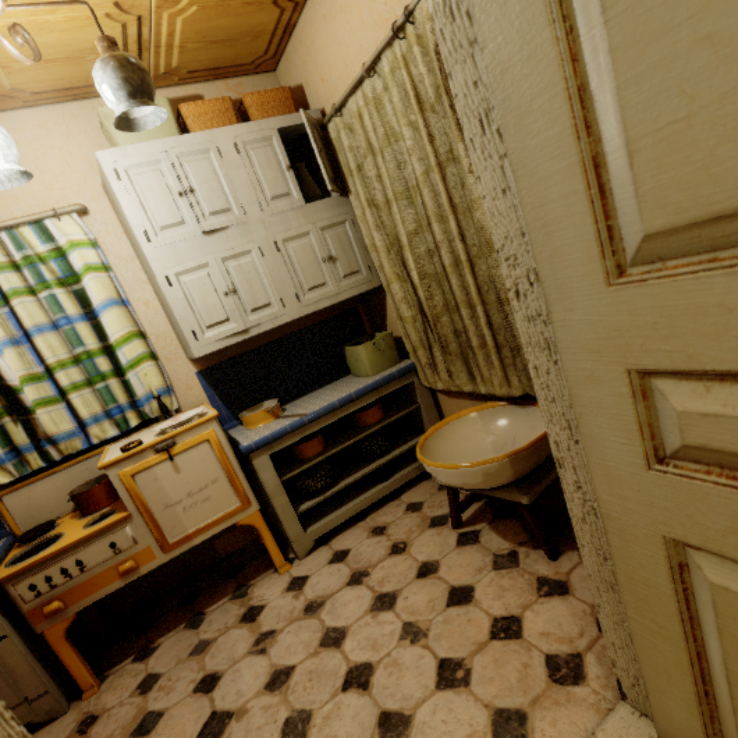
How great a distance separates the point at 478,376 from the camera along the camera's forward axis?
2.46 metres

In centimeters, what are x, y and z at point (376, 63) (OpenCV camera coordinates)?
(4, -142, 219)

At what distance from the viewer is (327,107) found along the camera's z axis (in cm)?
286

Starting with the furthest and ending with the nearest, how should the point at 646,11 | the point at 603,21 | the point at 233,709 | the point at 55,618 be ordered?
the point at 55,618 → the point at 233,709 → the point at 603,21 → the point at 646,11

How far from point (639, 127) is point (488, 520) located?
213 cm

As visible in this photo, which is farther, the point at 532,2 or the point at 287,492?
the point at 287,492

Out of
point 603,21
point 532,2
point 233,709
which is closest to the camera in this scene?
point 603,21

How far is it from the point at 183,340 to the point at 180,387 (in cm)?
39

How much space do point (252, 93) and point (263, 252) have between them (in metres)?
0.95

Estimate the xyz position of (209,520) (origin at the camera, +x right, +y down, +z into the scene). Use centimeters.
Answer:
(-88, 84, 244)

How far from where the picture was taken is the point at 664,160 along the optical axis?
0.62 metres

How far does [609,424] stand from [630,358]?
0.16 meters

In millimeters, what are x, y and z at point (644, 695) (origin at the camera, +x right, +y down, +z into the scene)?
(767, 911, 1155)

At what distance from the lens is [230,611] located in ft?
8.04

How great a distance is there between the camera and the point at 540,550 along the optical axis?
2.01 metres

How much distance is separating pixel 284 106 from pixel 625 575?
119 inches

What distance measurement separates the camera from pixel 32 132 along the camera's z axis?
8.67 feet

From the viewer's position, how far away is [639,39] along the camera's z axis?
0.60m

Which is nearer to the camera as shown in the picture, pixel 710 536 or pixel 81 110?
pixel 710 536

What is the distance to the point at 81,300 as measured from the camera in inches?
105

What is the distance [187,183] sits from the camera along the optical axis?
8.23 ft

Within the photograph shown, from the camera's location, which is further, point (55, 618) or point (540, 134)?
point (55, 618)

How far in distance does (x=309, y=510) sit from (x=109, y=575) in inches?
46.9
